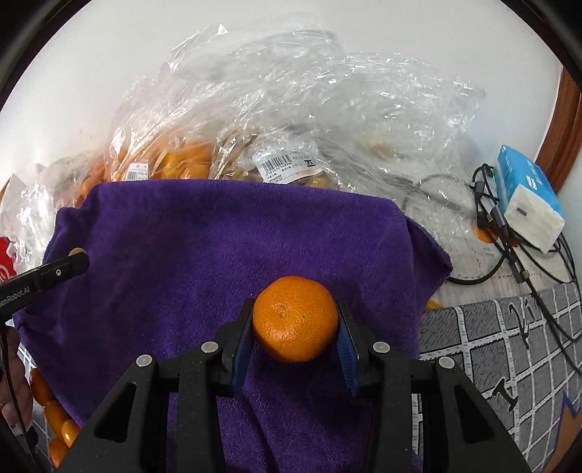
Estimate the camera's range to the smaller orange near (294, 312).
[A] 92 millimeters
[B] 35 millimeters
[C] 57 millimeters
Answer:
[A]
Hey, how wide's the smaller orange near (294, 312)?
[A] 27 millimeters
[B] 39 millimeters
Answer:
[B]
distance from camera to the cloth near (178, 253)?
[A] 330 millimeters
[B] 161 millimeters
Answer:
[B]
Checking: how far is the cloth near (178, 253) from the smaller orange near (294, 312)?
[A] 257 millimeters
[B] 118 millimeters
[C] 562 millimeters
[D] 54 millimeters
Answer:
[B]
